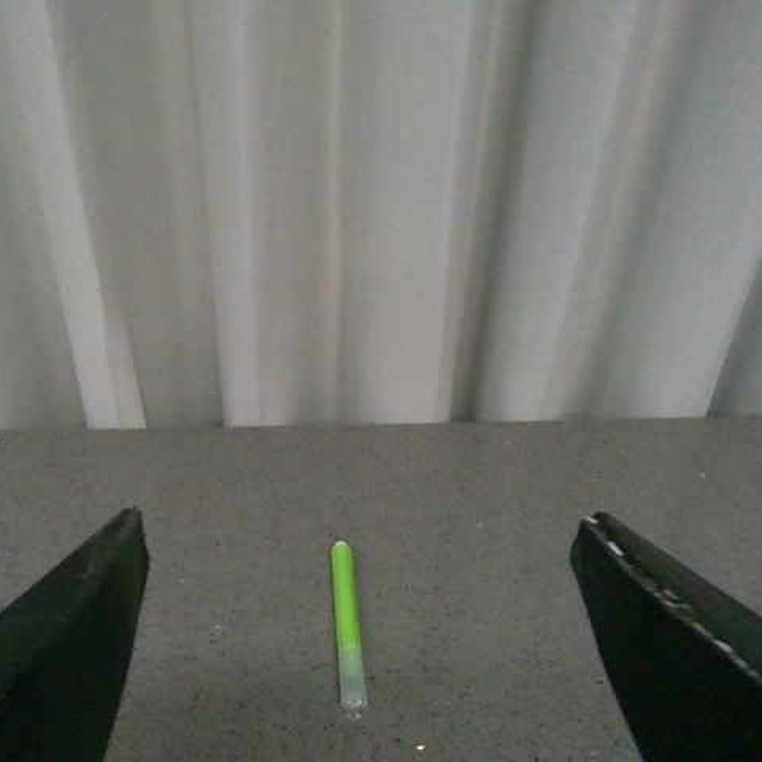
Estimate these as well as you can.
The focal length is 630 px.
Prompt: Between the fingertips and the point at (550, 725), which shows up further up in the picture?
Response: The fingertips.

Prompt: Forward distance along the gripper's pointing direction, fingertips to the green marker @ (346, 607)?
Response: 8.8 in.

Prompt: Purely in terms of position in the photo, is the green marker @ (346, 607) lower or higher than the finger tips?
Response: Lower.

